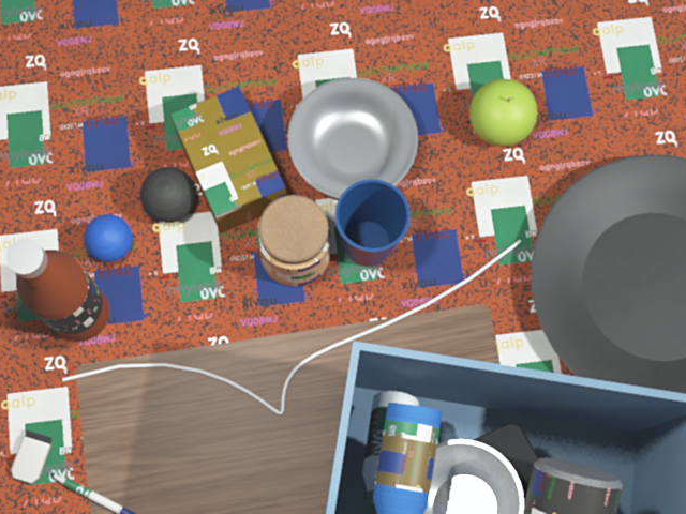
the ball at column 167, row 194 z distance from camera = 114.6 cm
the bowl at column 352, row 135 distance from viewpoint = 122.1 cm
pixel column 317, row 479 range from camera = 113.6 cm
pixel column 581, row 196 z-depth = 119.4 cm
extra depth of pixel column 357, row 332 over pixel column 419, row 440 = 20.1 cm
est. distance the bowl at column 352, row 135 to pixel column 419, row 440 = 38.0 cm
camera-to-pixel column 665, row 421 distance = 105.7 cm
